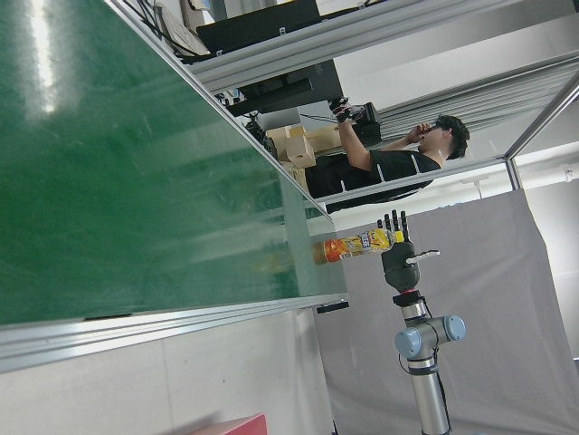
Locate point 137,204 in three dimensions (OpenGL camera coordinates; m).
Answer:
(-0.113, 0.010, -0.309)

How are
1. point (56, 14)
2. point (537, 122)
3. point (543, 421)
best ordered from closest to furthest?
1. point (56, 14)
2. point (537, 122)
3. point (543, 421)

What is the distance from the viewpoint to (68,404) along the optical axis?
0.467 metres

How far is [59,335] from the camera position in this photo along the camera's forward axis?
0.709ft

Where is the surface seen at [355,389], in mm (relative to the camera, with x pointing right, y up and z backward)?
(255, -681, -1658)

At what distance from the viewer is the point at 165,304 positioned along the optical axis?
317 mm

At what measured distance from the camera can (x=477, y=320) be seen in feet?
5.189

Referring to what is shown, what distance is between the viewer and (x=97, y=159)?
0.899ft

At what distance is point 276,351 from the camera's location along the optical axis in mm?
1198

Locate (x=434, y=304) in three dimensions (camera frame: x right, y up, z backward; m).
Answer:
(0.562, -0.341, -1.632)

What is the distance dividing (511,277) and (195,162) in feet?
4.911

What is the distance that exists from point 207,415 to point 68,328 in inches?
24.22

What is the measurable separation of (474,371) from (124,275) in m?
1.605

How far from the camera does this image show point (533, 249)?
5.146 ft

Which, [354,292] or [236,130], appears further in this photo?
[354,292]

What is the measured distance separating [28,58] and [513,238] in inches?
66.53

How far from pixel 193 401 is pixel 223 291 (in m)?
0.392

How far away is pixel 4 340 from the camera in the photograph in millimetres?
186

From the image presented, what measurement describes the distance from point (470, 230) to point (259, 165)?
1.214 m

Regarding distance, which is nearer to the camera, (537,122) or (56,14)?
(56,14)

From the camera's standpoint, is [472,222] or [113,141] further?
[472,222]

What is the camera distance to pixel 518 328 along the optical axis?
154.0 centimetres

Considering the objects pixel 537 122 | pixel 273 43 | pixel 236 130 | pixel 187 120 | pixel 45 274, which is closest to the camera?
pixel 45 274
